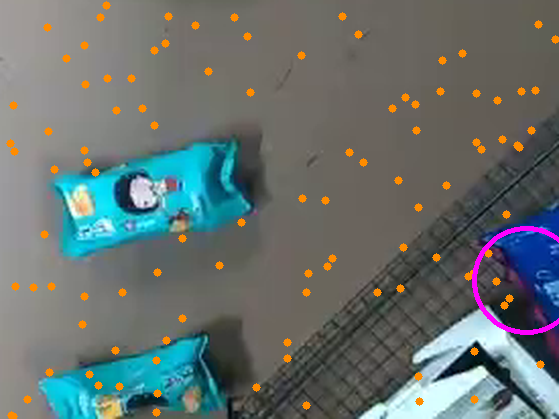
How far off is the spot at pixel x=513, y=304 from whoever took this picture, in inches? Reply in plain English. The camera is separated from the spot at pixel x=513, y=304 by 22.2 inches.
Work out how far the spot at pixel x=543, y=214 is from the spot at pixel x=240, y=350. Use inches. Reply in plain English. distance from the spot at pixel x=543, y=214 to the spot at pixel x=240, y=350 is roughly 8.6 inches
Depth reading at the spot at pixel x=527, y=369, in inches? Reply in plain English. The spot at pixel x=527, y=369 is at a depth of 20.7 inches.
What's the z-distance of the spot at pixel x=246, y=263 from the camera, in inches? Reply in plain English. The scene depth at the spot at pixel x=246, y=263 is 21.7 inches.
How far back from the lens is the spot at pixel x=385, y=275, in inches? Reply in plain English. The distance from the camera to the spot at pixel x=385, y=275 comes out to 22.0 inches.
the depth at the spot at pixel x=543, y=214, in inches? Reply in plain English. The range from the camera to the spot at pixel x=543, y=214 is 20.3 inches.
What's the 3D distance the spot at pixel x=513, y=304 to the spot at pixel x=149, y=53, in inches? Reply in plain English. The spot at pixel x=513, y=304 and the spot at pixel x=149, y=53 sit about 11.8 inches from each other.
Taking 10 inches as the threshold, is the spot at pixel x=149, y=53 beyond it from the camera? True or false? true
